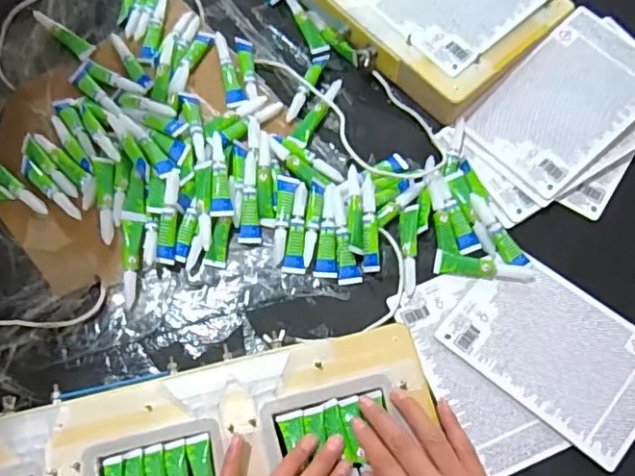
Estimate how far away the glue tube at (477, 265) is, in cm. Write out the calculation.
Edges: (434, 261), (534, 277)
Physical span ≈ 9.1 cm
Span in the image = sqrt((534 - 434)^2 + (277 - 261)^2) = 101 px
Focal length ≈ 560 px
Distance from the camera = focal length * physical span / span in the image = 560 * 9.1 / 101 = 50.5 cm
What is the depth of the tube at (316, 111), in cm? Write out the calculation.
Edges: (338, 79), (296, 145)
Physical span ≈ 7.5 cm
Span in the image = sqrt((338 - 296)^2 + (145 - 79)^2) = 78 px
Distance from the camera = focal length * physical span / span in the image = 560 * 7.5 / 78 = 53.8 cm
